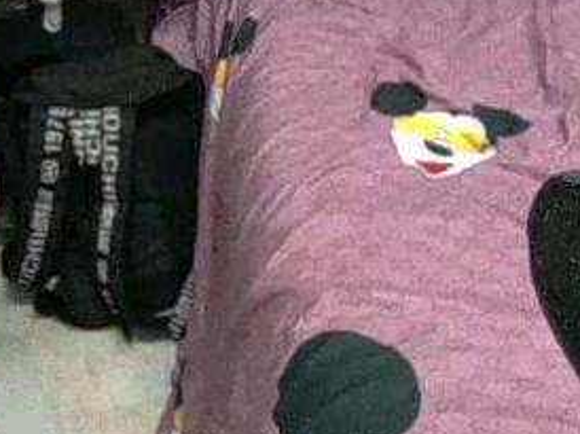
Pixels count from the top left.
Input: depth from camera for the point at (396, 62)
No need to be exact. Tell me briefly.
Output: From the viewpoint of this photo, the point at (396, 62) is 0.84 m away.
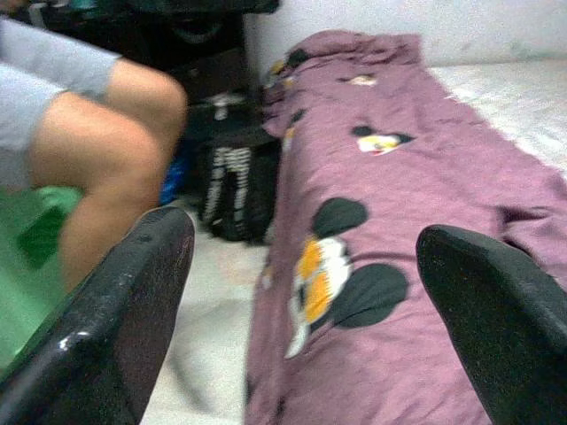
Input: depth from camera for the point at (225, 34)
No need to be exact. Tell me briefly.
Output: From the viewpoint of this photo, the point at (225, 34) is 0.99 m away.
